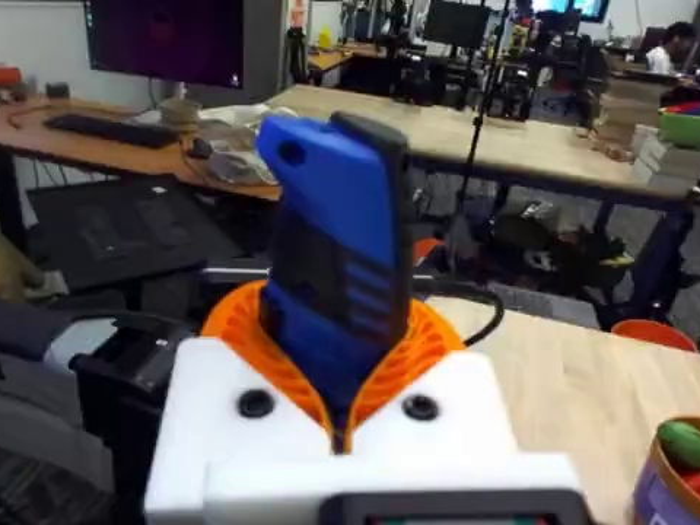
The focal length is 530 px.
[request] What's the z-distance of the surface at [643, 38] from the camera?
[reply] 5.10 m
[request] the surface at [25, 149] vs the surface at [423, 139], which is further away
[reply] the surface at [423, 139]
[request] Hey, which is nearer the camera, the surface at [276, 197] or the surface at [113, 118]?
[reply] the surface at [276, 197]
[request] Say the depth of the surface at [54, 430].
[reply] 0.37 m
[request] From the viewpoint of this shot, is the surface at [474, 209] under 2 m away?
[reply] no
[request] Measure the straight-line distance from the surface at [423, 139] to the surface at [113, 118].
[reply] 1.12 m
